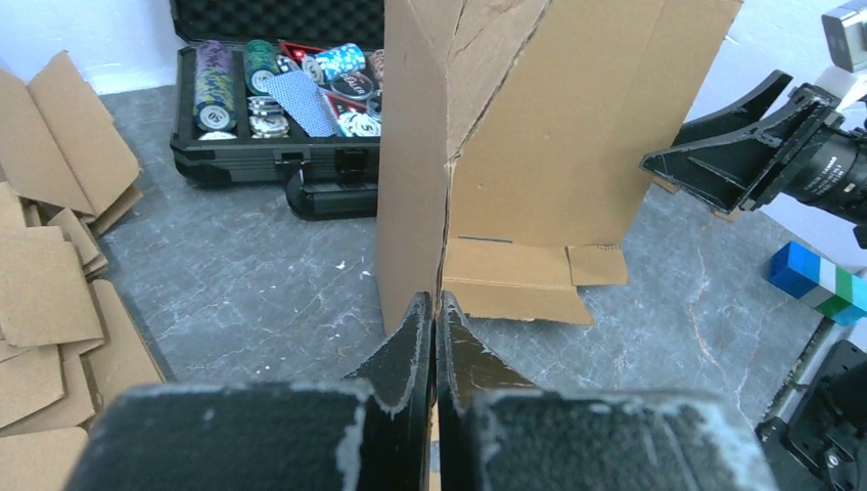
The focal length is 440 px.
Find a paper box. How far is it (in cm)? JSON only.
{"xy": [543, 87], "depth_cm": 36.2}
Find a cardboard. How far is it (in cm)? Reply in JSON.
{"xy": [31, 378], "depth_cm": 27.0}
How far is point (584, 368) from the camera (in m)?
0.409
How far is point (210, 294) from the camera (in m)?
0.376
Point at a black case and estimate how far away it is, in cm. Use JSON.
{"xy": [326, 168], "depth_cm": 46.0}
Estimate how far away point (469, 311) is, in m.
0.389
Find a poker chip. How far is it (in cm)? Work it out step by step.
Pixel: (351, 84)
Edges: (334, 78), (372, 91)
Size in the image = sqrt((372 - 334)^2 + (91 - 78)^2) = 40 px
True size: about 4.7 cm
Depth = focal length * true size / size in the image = 440 * 4.7 / 40 = 51.7 cm
